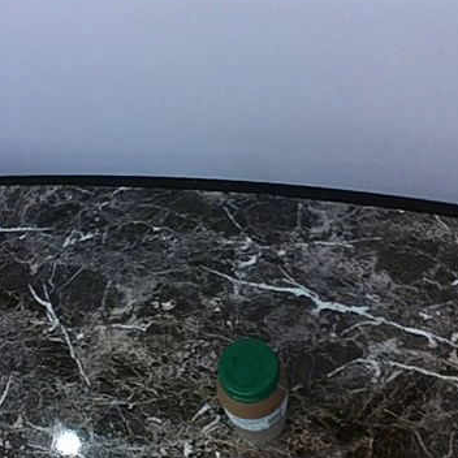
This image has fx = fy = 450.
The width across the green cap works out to 1.5 inches.
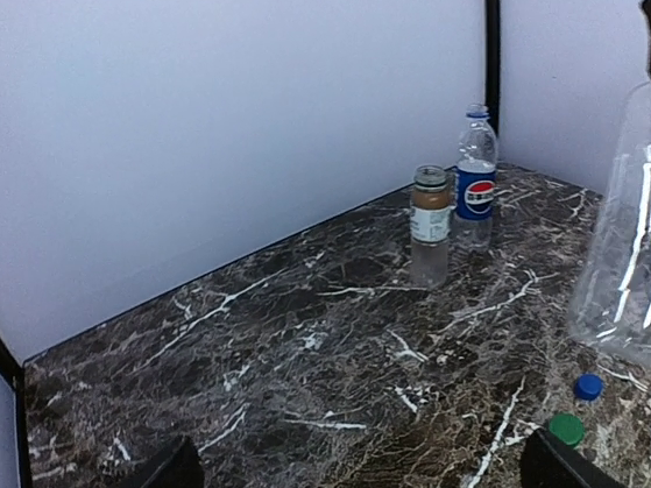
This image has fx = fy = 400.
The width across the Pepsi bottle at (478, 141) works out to 2.3 inches.
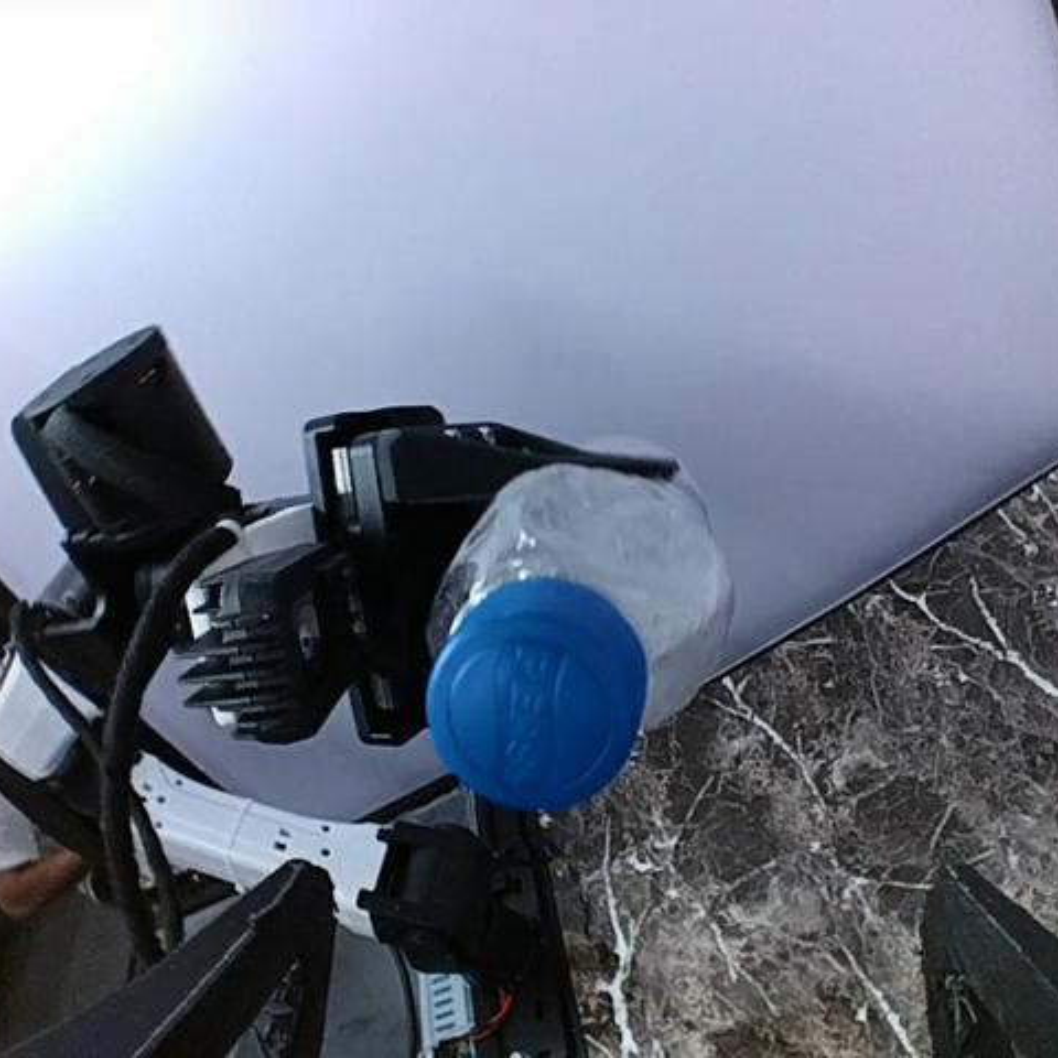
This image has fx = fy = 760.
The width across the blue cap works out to 1.1 inches.
